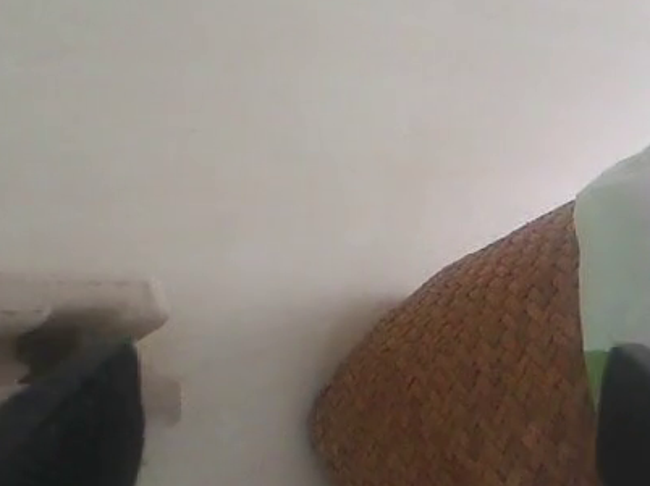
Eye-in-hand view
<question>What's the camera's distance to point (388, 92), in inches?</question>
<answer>about 19.5 in</answer>
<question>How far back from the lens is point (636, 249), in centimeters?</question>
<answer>about 21.7 cm</answer>
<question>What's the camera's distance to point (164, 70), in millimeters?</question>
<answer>about 401 mm</answer>
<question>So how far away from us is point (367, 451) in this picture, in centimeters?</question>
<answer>about 31.9 cm</answer>
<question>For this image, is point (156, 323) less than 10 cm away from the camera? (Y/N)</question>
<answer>N</answer>
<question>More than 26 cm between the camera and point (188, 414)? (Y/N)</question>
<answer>Y</answer>
